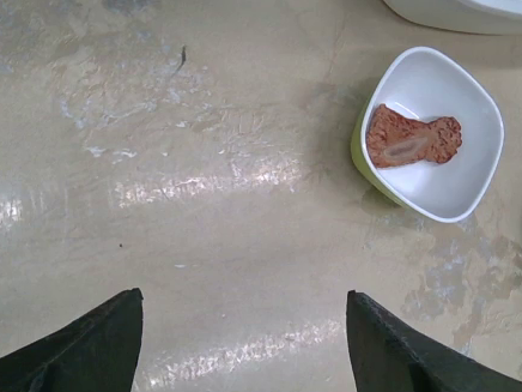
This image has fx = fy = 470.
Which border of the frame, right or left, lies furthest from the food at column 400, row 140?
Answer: Left
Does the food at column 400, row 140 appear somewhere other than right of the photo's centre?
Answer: No
